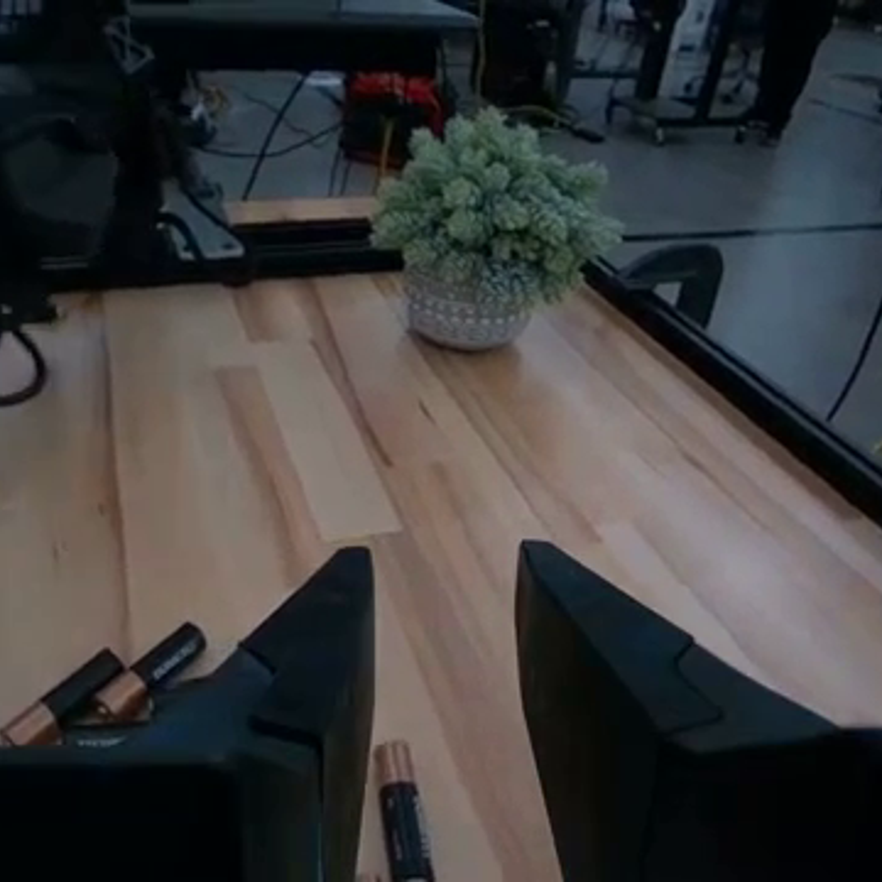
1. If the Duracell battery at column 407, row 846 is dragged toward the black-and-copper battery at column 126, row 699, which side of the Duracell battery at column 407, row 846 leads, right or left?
left
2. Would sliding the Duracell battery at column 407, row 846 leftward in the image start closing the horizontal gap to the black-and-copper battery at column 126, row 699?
yes
